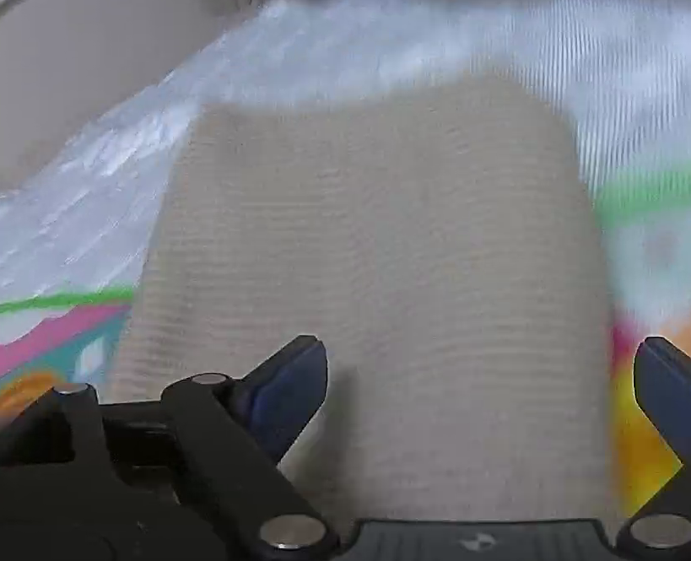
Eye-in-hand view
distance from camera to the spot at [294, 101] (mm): 472
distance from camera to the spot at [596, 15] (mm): 367
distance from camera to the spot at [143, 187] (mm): 483
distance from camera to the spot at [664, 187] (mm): 223
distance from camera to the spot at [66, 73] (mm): 1409
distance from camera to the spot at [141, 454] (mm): 89
